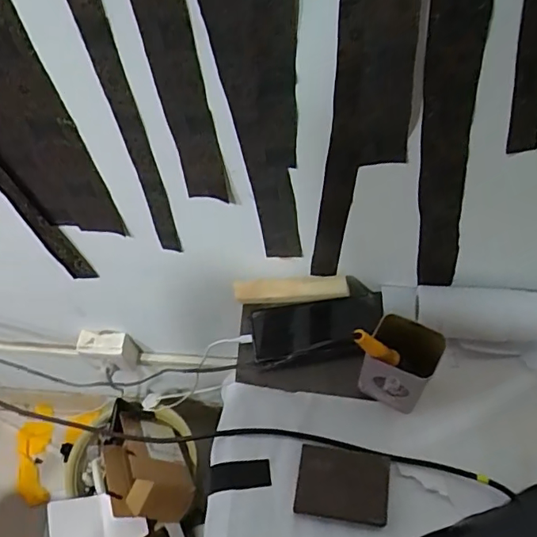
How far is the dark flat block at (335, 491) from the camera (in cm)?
56.6
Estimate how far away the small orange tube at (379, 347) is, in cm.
53.6
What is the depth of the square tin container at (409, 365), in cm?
59.2
